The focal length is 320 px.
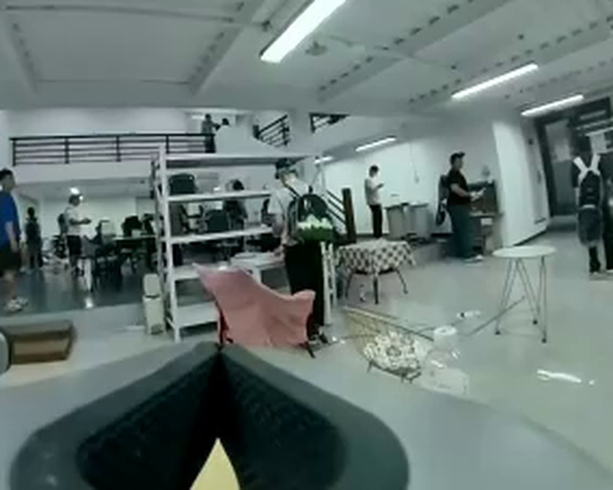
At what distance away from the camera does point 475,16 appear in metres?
2.540

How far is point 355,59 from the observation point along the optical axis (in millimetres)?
3634

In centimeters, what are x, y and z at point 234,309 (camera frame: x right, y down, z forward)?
(-46.3, 43.8, 213.6)

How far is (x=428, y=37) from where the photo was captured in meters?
2.994

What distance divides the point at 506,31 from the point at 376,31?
61.98 inches

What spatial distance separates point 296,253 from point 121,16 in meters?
2.592

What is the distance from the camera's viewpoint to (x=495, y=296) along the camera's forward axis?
11.523ft

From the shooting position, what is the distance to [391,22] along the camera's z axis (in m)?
2.856

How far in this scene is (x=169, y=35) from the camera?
7.992 ft

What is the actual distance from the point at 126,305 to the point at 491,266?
195.66 inches

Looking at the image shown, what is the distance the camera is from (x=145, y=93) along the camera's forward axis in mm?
3306

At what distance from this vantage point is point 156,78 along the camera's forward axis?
323.8cm

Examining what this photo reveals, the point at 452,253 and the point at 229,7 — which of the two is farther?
the point at 452,253

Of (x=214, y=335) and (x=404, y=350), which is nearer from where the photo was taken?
(x=404, y=350)

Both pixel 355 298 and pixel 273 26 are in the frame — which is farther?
pixel 355 298

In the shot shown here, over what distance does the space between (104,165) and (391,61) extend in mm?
4961

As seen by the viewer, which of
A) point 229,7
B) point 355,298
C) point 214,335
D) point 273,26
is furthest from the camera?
point 355,298

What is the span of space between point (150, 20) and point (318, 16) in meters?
1.460

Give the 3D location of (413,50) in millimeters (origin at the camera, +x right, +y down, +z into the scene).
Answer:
(1252, -2018, 3180)

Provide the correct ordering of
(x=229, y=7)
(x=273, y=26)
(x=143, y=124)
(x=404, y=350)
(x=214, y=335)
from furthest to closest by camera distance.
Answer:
(x=143, y=124)
(x=214, y=335)
(x=273, y=26)
(x=229, y=7)
(x=404, y=350)

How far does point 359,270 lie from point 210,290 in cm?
235.1

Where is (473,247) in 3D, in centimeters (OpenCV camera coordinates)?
(284.6, 9.8, 557.0)

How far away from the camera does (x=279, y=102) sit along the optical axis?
13.987 ft
